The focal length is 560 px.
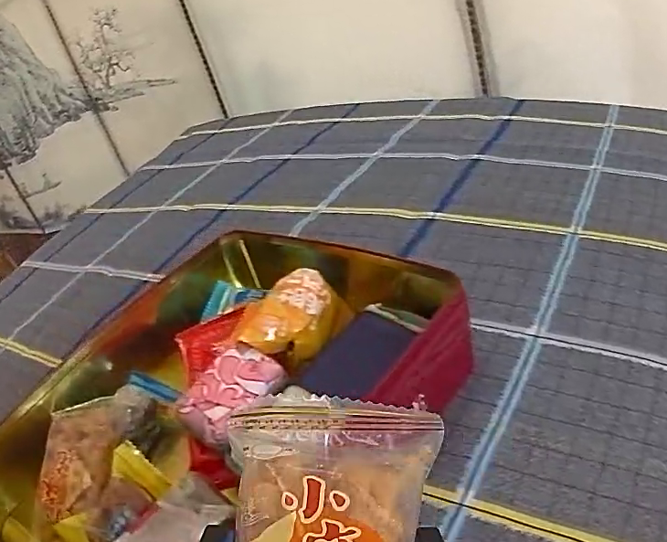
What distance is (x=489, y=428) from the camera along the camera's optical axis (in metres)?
0.243

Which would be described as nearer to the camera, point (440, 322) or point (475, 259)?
point (440, 322)

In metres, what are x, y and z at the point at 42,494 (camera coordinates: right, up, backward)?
(-0.147, -0.105, -0.238)

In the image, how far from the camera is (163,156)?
0.776 meters

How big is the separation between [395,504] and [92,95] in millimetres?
1417

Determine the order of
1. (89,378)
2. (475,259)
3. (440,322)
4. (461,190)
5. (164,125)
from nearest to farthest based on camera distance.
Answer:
(440,322) < (89,378) < (475,259) < (461,190) < (164,125)

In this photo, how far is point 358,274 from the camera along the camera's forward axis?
1.014 feet

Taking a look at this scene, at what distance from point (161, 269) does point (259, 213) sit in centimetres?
10.0

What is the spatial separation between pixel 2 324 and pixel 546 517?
0.501 metres

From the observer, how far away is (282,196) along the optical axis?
519 millimetres

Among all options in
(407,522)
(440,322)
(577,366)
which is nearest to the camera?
(407,522)

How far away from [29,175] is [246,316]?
1621 mm

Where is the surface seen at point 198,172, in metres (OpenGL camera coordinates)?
(-0.157, 0.122, -0.653)

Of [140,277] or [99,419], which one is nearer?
[99,419]

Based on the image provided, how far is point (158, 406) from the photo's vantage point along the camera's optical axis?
291mm

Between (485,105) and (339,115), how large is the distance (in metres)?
0.182

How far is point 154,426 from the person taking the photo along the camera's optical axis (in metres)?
0.290

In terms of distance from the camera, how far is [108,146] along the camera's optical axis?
137.6cm

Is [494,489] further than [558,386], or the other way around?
[558,386]

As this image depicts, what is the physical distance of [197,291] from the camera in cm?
35.5

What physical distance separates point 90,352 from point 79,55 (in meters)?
1.174

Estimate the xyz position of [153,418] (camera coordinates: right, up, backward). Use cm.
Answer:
(-9.9, -7.8, -28.8)

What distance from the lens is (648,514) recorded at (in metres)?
0.184
